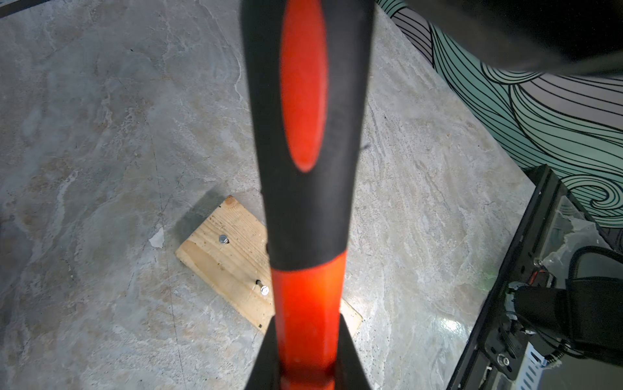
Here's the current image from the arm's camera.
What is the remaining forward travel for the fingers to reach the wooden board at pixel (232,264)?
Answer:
About 111 mm.
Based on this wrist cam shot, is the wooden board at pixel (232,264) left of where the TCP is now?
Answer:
Yep.
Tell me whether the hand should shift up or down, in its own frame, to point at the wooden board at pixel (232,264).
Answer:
Down.
